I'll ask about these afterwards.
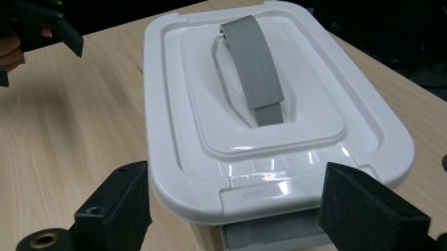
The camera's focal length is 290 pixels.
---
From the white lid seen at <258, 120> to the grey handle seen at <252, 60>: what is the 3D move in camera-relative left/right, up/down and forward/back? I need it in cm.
Left by 0.4 centimetres; up by 4.1 centimetres; forward by 0.1 centimetres.
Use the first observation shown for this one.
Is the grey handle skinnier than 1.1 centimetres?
Nope.
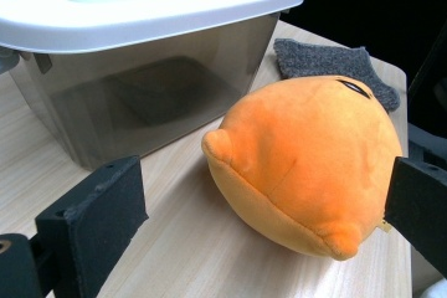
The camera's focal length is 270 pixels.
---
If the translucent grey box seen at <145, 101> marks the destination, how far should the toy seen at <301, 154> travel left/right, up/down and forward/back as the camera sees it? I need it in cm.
Left by 10.3 centimetres; up by 3.8 centimetres; forward by 5.3 centimetres.
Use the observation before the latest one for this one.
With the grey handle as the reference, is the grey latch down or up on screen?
Down.
